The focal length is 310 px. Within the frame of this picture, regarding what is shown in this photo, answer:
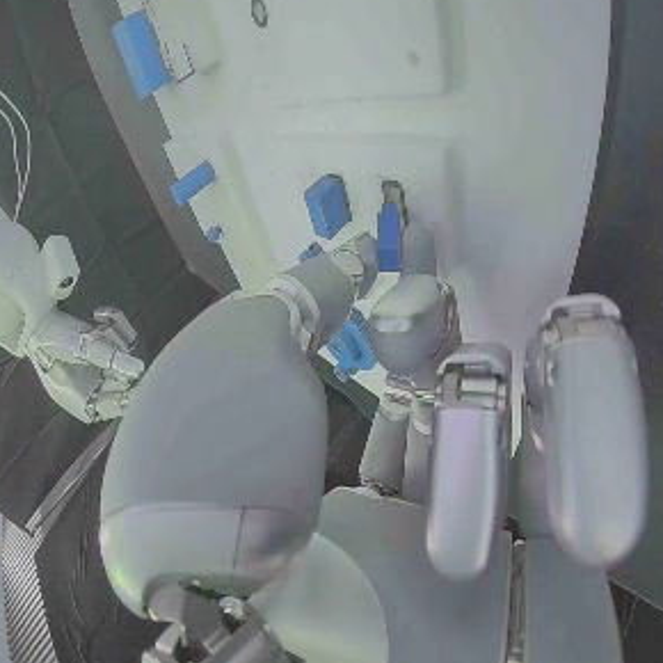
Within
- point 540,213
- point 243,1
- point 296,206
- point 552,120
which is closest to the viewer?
point 552,120

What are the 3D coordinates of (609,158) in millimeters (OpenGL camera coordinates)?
(86, 43, -66)

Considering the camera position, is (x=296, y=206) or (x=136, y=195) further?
(x=136, y=195)

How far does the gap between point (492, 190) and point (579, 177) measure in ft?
0.108

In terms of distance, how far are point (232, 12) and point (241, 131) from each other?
0.241ft

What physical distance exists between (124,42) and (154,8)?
60 millimetres

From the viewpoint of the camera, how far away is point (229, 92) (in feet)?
0.587

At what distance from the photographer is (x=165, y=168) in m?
0.403

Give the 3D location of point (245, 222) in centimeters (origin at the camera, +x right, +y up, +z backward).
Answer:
(-7.5, 7.5, -25.9)

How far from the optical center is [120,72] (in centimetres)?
32.5

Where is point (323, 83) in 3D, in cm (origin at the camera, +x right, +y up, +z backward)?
(-0.4, 8.6, -11.8)

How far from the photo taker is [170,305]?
1.304 metres

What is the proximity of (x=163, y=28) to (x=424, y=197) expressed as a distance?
0.207 metres

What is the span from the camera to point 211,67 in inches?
6.78

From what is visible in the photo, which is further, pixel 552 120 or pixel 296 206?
pixel 296 206

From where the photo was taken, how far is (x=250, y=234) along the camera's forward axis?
0.879ft

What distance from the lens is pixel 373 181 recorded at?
13.4 centimetres

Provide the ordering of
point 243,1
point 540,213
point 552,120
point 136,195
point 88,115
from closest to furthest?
1. point 552,120
2. point 540,213
3. point 243,1
4. point 88,115
5. point 136,195

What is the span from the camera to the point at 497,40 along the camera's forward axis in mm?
69

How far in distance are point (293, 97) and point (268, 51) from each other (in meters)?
0.024

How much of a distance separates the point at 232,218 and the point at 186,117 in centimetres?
9.2

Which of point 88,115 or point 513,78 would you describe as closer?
point 513,78

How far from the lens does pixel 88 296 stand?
0.940m
